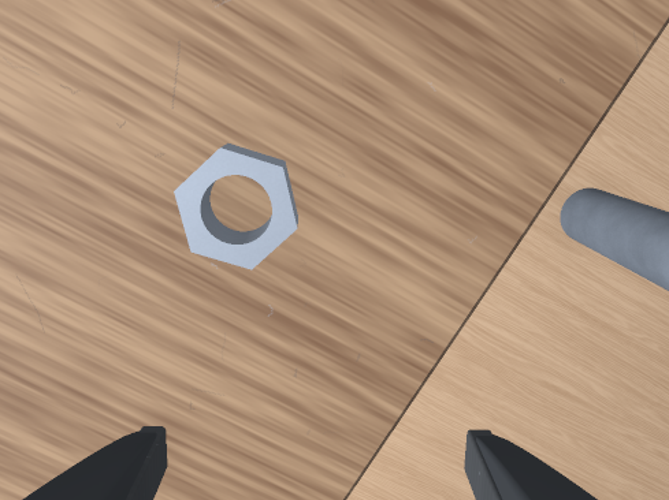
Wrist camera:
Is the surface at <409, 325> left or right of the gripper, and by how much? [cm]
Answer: Probably 3.1cm to the right.
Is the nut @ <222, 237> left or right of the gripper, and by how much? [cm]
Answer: Probably 2.8cm to the left.
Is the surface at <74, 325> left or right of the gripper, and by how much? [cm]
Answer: Probably 8.0cm to the left.
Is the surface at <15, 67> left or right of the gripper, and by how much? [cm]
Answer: Probably 9.0cm to the left.
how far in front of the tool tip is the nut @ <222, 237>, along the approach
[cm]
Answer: It's 3.5cm.
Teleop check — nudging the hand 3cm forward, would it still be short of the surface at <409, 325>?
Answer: Yes
